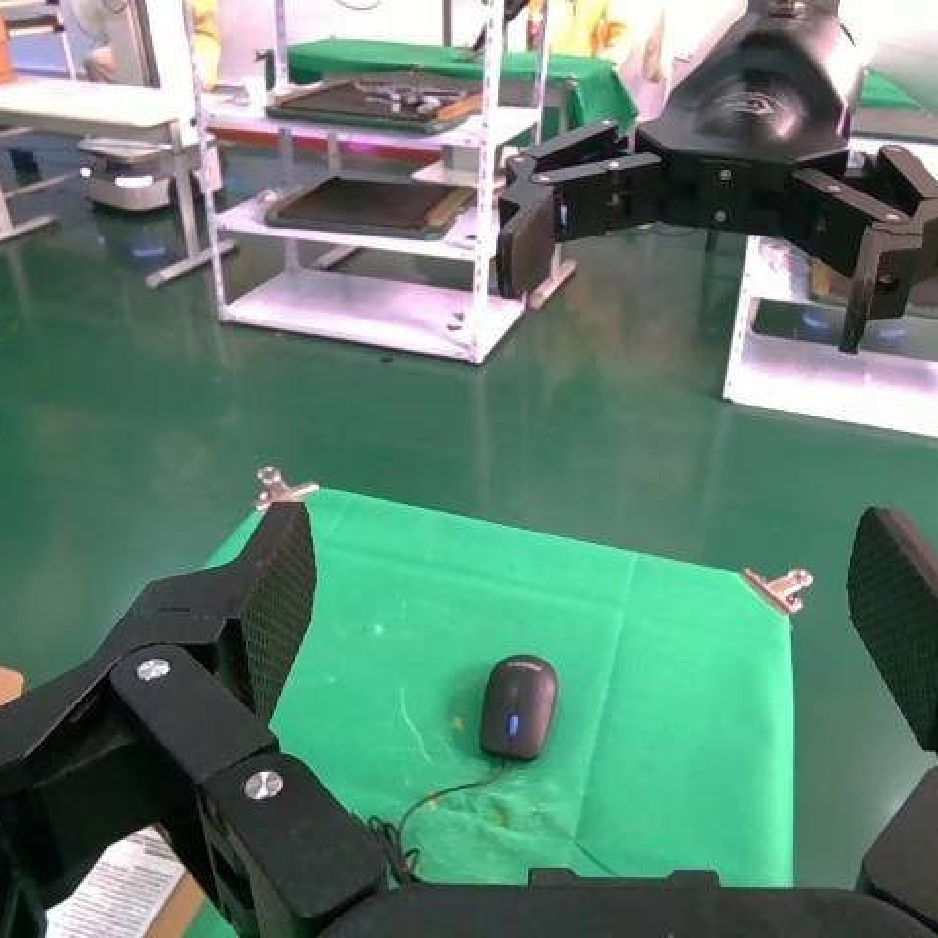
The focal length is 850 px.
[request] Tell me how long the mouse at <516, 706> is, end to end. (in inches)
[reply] 3.4
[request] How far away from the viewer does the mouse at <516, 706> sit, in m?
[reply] 0.688
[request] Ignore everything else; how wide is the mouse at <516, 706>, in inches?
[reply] 2.3
